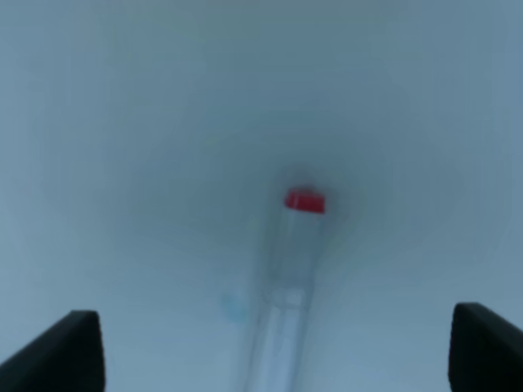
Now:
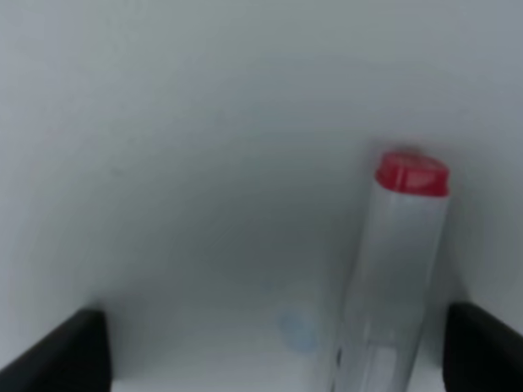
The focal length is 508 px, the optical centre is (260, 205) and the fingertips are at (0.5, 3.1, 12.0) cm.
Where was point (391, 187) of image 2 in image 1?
[292, 207]
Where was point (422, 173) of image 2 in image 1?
[309, 199]
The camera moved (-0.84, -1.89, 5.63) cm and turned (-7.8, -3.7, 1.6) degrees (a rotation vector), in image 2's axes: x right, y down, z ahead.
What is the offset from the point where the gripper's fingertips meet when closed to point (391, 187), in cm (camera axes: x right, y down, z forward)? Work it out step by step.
Match in image 1: (292, 207)
Lens distortion: small
With the camera's turn undone = (292, 207) rotated by (7.8, 3.7, -1.6) degrees = (325, 136)
Disparity in x = 325 - 391 = -66 px
Pixels from centre = 325 - 260 = 65 px
Depth = (focal length × move right - pixels from centre × move ahead) / disparity = (508 × (-0.84) - 65 × 5.63) / (-66) = (-426.72 - 365.95) / (-66) = -792.67 / (-66) = 12.0 cm
Right of the camera = (x - centre x) × depth / focal length = (391 - 260) × 12.0 / 508 = 3.1 cm
Down from the camera = (y - centre y) × depth / focal length = (187 - 205) × 12.0 / 508 = -0.4 cm
From the fingertips = (right, down, depth) - fingertips = (3.1, -0.4, 12.0) - (0.5, 3.1, 12.0) = (2.6, -3.5, 0.0) cm
Is that point where the fingertips would close? no
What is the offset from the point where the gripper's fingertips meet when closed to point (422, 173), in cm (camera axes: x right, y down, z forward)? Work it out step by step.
Match in image 1: (309, 199)
Lens distortion: small
With the camera's turn undone = (309, 199) rotated by (7.8, 3.7, -1.6) degrees = (342, 127)
Disparity in x = 342 - 422 = -80 px
Pixels from centre = 342 - 260 = 82 px
Depth = (focal length × move right - pixels from centre × move ahead) / disparity = (508 × (-0.84) - 82 × 5.63) / (-80) = (-426.72 - 461.66) / (-80) = -888.38 / (-80) = 11.1 cm
Right of the camera = (x - centre x) × depth / focal length = (422 - 260) × 11.1 / 508 = 3.5 cm
Down from the camera = (y - centre y) × depth / focal length = (173 - 205) × 11.1 / 508 = -0.7 cm
From the fingertips = (right, down, depth) - fingertips = (3.5, -0.7, 11.1) - (0.5, 3.1, 12.0) = (3.0, -3.8, -0.9) cm
Is that point where the fingertips would close? no
